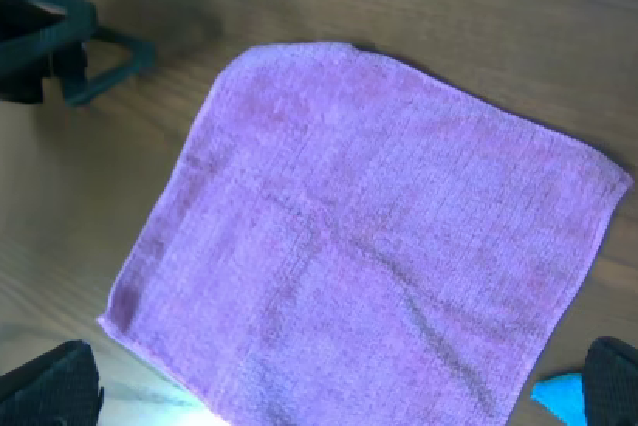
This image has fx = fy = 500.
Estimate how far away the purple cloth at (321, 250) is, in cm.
37.0
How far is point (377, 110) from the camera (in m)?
0.384
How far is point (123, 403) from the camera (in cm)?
38.7
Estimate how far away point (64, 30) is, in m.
0.276
